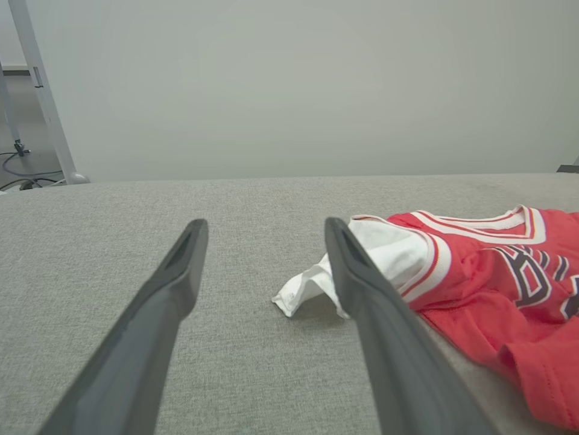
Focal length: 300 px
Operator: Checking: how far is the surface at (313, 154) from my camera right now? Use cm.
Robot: 60.0 centimeters
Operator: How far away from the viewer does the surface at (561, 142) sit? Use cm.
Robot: 70.2 centimeters
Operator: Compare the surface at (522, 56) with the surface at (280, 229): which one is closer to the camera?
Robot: the surface at (280, 229)
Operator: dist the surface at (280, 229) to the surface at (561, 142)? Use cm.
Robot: 76.8 centimeters
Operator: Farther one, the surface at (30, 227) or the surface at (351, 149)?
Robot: the surface at (351, 149)
